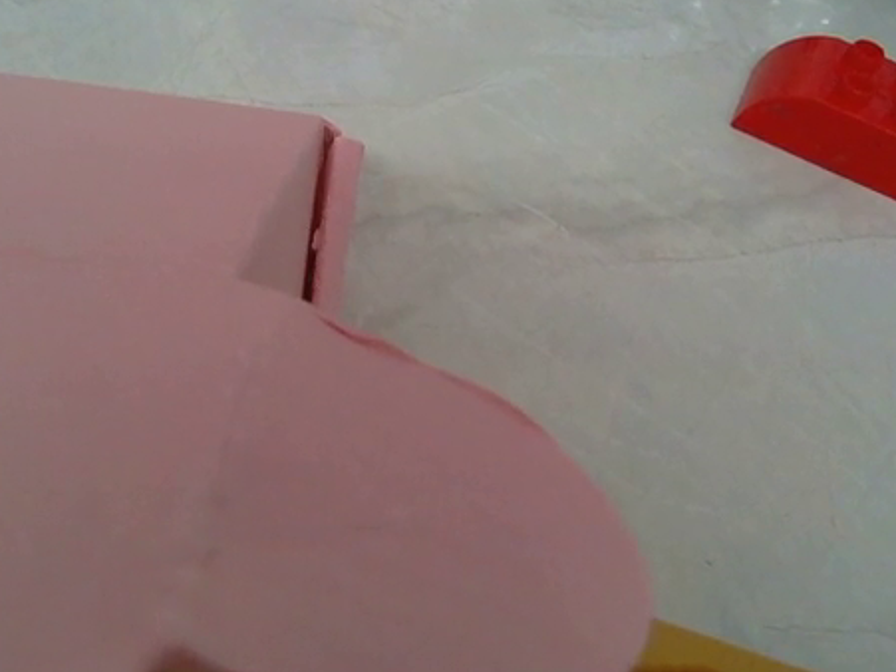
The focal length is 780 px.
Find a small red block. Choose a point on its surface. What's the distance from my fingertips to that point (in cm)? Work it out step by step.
Where the fingertips would meet: pixel (418, 631), depth ≈ 9.3 cm
Small red block: pixel (827, 100), depth ≈ 21.2 cm
Ahead = object depth − fingertip depth = 21.2 − 9.3 = 11.9 cm
Right of the fingertips ≈ 11.4 cm
Down from the fingertips ≈ -10.0 cm
Distance = √(ahead² + right² + down²) = √(11.9² + 11.4² + (-10.0)²) = 19.3 cm
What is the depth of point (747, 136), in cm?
22.8
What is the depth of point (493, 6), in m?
0.243
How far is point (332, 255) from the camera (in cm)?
14.8
